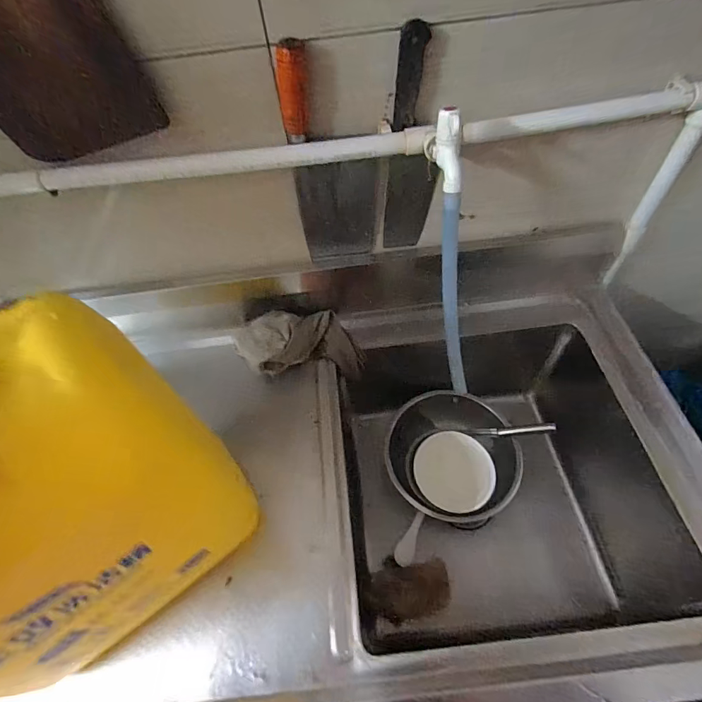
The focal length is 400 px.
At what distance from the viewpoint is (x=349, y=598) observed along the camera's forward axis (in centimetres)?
52.3

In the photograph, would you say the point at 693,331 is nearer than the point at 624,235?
No

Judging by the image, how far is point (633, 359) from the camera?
0.696m

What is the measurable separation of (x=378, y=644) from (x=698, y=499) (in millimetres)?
569

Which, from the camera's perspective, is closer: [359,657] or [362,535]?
[359,657]

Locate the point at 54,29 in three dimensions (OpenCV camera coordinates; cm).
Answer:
(-31.6, -34.3, 42.3)

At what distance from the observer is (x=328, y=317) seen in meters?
0.741

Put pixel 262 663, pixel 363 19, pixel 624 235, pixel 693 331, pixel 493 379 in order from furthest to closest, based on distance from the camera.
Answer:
pixel 693 331
pixel 493 379
pixel 624 235
pixel 262 663
pixel 363 19

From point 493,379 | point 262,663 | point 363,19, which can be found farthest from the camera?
point 493,379

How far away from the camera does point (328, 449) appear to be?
64.6cm

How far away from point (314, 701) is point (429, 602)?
0.341m

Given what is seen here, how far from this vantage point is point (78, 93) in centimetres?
46.6

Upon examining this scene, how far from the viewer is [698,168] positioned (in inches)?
41.44

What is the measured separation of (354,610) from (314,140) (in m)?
0.612

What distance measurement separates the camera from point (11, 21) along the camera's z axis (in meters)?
0.410

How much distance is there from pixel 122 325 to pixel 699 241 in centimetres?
146.0

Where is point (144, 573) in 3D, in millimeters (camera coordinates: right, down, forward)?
(-215, 232, 413)

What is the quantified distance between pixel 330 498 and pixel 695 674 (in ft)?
1.569

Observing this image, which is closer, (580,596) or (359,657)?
(359,657)

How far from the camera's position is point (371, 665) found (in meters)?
0.480

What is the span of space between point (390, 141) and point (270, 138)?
0.170m

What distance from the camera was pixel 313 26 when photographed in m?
0.438

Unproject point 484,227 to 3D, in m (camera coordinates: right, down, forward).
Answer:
(0.231, -0.214, 0.689)
